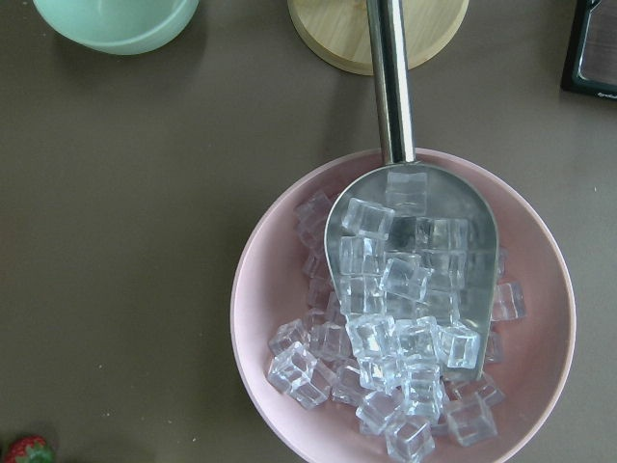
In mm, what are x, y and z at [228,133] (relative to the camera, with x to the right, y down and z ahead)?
(-68, -81, 376)

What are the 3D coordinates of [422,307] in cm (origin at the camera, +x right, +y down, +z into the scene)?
(6.8, 4.6, 26.6)

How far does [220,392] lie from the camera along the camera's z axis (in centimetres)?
36.0

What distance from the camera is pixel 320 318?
32.6 centimetres

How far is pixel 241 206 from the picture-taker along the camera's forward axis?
371mm

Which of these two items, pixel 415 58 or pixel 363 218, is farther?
pixel 415 58

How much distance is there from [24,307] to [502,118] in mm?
428

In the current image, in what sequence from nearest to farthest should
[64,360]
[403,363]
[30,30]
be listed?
[403,363] → [64,360] → [30,30]

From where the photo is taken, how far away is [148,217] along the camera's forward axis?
14.77 inches

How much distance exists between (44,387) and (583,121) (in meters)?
0.492

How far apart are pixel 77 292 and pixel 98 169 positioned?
0.106 meters

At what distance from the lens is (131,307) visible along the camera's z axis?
0.370m

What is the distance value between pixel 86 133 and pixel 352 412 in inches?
12.38

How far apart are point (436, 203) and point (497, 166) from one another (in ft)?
0.409

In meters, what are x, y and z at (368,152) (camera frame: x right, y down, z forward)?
(0.035, -0.046, 0.265)

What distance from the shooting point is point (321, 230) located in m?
0.306

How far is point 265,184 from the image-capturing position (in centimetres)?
37.1

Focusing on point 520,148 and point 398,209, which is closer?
point 398,209

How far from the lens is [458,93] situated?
366 millimetres

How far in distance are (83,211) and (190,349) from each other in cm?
14.9

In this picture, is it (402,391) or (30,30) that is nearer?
(402,391)

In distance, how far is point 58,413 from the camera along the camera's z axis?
0.367 meters

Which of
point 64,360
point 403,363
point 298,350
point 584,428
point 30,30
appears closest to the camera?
point 403,363
